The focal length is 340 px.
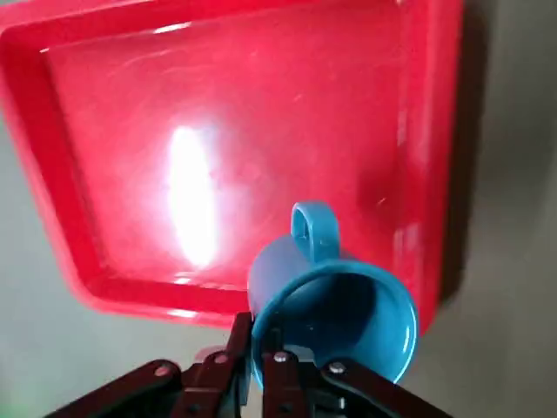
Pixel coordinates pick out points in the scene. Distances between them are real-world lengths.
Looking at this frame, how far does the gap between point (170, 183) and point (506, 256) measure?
265 millimetres

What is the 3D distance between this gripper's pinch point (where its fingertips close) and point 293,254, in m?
0.037

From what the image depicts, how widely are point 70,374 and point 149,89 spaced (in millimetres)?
405

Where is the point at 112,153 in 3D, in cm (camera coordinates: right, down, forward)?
(-14.6, -5.0, 29.3)

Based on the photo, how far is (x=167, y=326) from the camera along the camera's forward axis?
0.361 m

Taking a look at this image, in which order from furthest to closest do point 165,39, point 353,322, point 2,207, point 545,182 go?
point 2,207
point 165,39
point 545,182
point 353,322

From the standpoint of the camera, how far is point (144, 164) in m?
0.288

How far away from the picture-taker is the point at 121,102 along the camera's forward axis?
0.893 feet

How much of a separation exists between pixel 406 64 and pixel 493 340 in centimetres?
22.0

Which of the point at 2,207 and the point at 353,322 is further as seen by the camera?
the point at 2,207

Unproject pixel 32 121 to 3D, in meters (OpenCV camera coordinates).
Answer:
(-0.204, -0.074, 0.276)

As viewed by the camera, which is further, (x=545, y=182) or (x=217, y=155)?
(x=217, y=155)

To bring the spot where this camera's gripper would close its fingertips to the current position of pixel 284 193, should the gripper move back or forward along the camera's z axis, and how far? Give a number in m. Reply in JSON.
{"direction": "forward", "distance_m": 0.108}

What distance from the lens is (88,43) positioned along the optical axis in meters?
0.260

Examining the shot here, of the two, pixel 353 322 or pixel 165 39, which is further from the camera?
pixel 165 39

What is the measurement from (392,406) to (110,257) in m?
0.325

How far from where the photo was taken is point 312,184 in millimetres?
254

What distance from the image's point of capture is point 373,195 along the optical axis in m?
0.245

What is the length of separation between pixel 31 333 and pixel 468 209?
0.522m

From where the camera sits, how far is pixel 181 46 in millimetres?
242

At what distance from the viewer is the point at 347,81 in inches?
8.71

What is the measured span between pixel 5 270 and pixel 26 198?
11.9 cm

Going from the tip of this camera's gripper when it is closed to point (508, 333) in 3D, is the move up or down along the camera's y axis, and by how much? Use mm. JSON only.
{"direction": "down", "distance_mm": 40}

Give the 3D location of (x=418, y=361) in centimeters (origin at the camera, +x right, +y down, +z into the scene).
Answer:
(12.0, 13.1, 29.0)

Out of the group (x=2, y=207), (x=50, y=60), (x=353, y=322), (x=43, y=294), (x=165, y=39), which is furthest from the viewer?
(x=43, y=294)

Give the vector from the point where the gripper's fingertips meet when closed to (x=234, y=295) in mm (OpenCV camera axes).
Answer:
(-32, 23, 150)

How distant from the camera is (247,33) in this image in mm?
227
